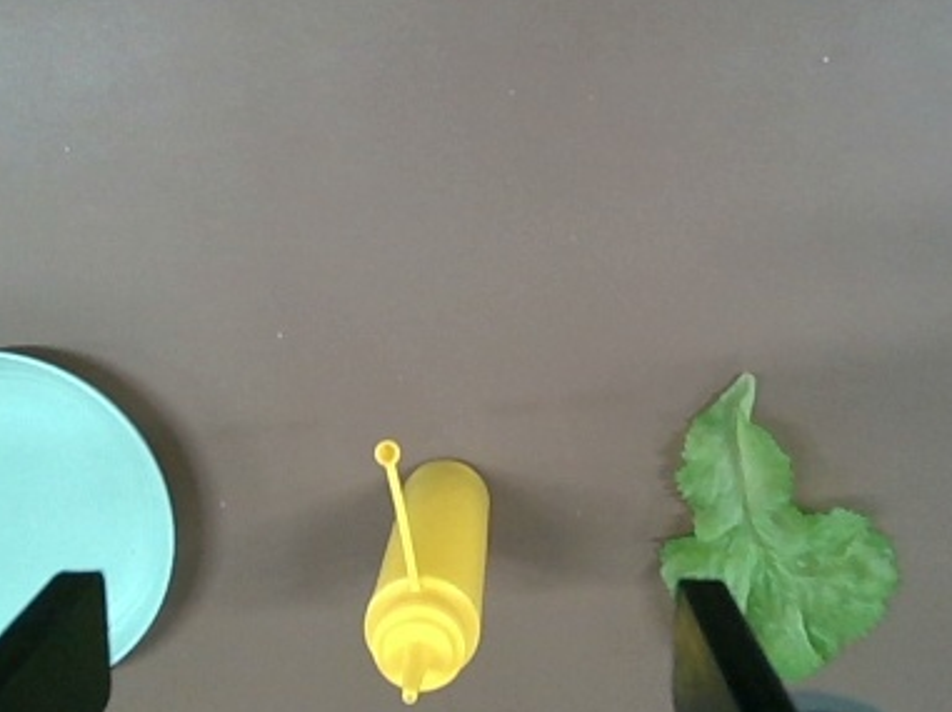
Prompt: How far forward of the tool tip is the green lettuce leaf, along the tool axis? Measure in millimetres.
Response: About 333 millimeters.

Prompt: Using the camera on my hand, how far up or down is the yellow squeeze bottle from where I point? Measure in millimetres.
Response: 114 millimeters down.

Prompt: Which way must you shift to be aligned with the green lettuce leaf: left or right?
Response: Right.

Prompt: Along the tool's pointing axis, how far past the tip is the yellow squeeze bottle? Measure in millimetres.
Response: About 207 millimeters.

